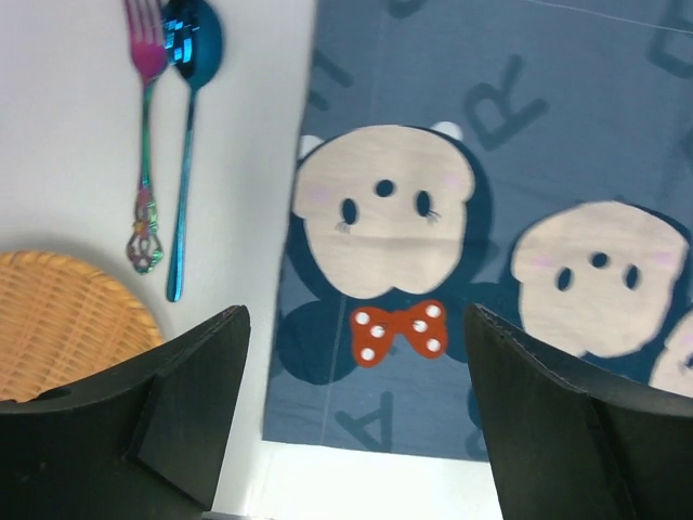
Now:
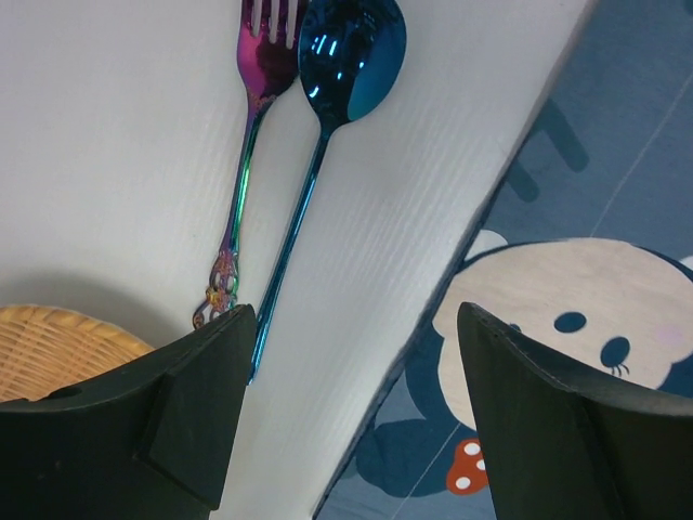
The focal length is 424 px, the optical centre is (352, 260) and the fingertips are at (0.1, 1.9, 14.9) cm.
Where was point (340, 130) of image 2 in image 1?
[201, 89]
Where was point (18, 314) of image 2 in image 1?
out of view
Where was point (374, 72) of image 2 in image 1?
[204, 49]
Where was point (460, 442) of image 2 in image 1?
[351, 313]
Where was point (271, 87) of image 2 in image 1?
[155, 69]
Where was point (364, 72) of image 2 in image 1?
[199, 51]
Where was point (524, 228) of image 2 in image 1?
[329, 128]
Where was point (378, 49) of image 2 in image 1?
[201, 35]
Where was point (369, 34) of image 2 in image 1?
[195, 24]
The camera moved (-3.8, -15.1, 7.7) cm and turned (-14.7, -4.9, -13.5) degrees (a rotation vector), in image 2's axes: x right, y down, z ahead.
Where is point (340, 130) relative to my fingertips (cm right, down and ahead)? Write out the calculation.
Match in image 1: (201, 89)
Lens distortion: small
Corrected for the turn = (201, 89) rotated by (14.7, 4.9, 13.5) degrees = (283, -81)
Shift in y = -81 - 130 = -211 px
Pixels from centre = -81 - 260 = -341 px
Depth = (focal length × move down - pixels from centre × move ahead) / shift = (424 × (-15.1) - (-341) × 7.7) / (-211) = (-6402.4 - (-2625.7)) / (-211) = -3776.7 / (-211) = 17.9 cm
Right of the camera = (x - centre x) × depth / focal length = (340 - 352) × 17.9 / 424 = -0.5 cm
Down from the camera = (y - centre y) × depth / focal length = (130 - 260) × 17.9 / 424 = -5.5 cm
From the fingertips = (right, down, depth) - fingertips = (-0.5, -5.5, 17.9) - (0.1, 1.9, 14.9) = (-0.6, -7.4, 3.0) cm
Would the fingertips close on that exact spot? no
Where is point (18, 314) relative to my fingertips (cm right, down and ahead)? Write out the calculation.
Match in image 1: out of view, so can't triangulate
Estimated depth ≈ 20.6 cm
Right of the camera ≈ -16.4 cm
Down from the camera ≈ 2.7 cm
From the fingertips = (right, down, depth) - fingertips = (-16.4, 2.7, 20.6) - (0.1, 1.9, 14.9) = (-16.5, 0.8, 5.7) cm
Would the fingertips close on that exact spot? no
